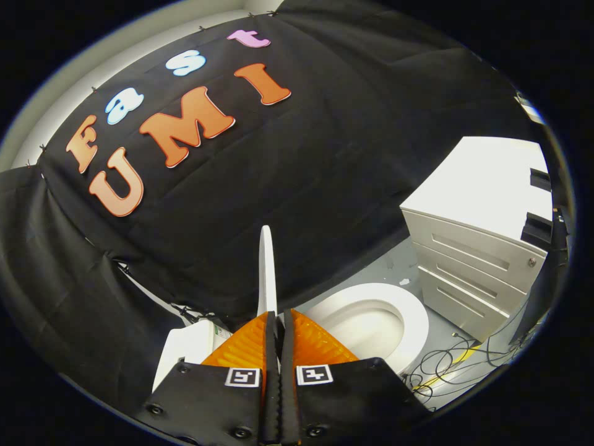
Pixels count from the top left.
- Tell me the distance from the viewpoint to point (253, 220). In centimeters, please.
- The depth is 101.3 cm.
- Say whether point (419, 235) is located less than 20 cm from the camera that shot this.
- No.
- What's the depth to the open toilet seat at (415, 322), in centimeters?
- Depth: 36.4 cm.
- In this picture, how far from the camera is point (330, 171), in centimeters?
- Roughly 105.1 cm from the viewpoint.
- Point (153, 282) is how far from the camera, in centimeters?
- Point (153, 282) sits about 96.6 cm away.
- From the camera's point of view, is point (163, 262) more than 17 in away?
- Yes.
